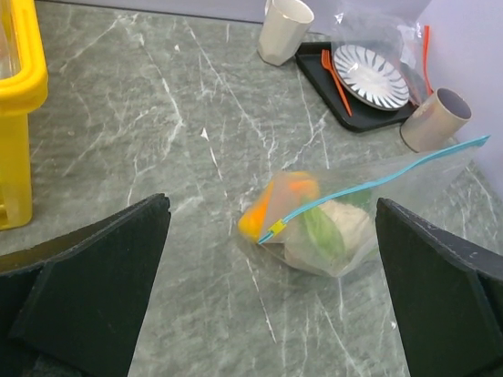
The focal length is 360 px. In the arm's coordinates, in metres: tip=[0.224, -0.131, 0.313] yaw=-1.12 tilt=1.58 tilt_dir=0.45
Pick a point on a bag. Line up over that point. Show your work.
Bag: at (311, 219)
Going straight down, the gripper lands at: (164, 352)
Offset right in the image ≈ 0.110 m
Offset up in the image ≈ 0.118 m
Image right, in the arm's axes = (cos(yaw), sin(yaw)) = (cos(-1.12), sin(-1.12)) = (0.436, -0.900)
Image up, in the arm's axes = (-sin(yaw), cos(yaw)) = (0.900, 0.436)
Move = offset right · image right + offset up · image up = 0.110 · (0.436, -0.900) + 0.118 · (0.900, 0.436) = (0.154, -0.048) m
Target = tip + move = (0.224, -0.131) + (0.154, -0.048) = (0.378, -0.179) m
Distance to move = √(0.154² + (-0.048)²) = 0.161 m
Lined up before the move (within 0.02 m)? 0.161 ≥ 0.02, so no
